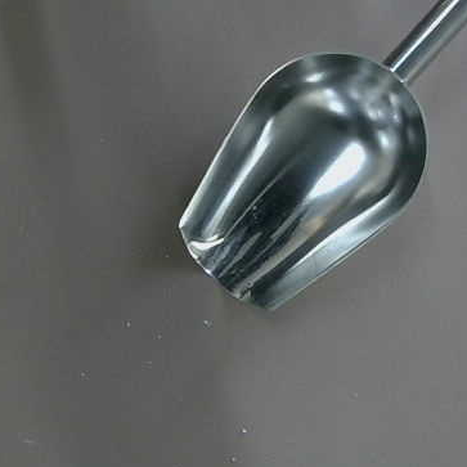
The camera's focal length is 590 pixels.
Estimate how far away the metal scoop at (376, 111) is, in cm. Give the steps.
Physical size ≈ 7.8 cm
Edge pixels: (295, 60), (426, 143)
Size in the image = sqrt((426 - 295)^2 + (143 - 60)^2) = 155 px
Distance from the camera = focal length * physical size / size in the image = 590 * 7.8 / 155 = 29.7 cm
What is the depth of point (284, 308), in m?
0.333
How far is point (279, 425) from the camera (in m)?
0.327
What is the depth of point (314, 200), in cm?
31.4
